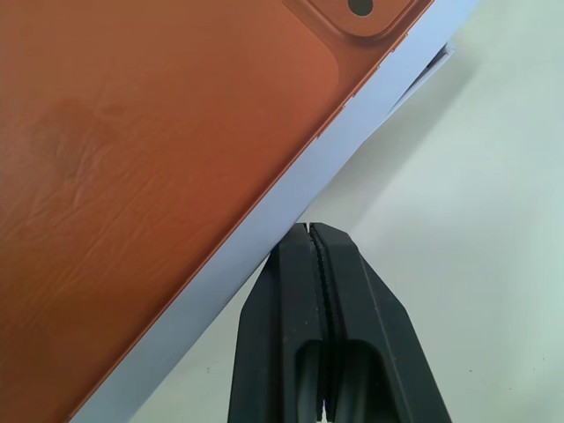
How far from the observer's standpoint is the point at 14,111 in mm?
79

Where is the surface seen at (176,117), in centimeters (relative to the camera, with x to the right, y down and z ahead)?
(-2.4, -2.3, 8.4)

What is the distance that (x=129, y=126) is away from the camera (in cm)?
8.2

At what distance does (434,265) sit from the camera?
0.139m

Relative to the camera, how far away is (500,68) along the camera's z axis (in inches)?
5.98

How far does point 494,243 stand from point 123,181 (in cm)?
14.2

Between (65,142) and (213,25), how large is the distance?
0.045m

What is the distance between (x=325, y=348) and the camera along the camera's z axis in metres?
0.061

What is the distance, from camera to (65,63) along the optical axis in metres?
0.080

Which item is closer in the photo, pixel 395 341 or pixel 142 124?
pixel 395 341

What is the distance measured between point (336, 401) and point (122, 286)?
2.02 inches

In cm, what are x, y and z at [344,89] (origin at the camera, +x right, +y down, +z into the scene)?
(1.7, -3.1, 8.8)

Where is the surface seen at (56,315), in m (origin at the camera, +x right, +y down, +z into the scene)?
(-0.049, 0.023, 0.076)

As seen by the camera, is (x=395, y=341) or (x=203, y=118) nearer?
(x=395, y=341)

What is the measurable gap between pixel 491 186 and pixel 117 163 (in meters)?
0.144

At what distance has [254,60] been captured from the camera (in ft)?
0.285

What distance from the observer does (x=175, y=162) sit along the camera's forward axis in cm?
8.3

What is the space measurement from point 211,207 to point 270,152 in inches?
0.77

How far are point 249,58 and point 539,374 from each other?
0.539 ft

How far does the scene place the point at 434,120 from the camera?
146 millimetres
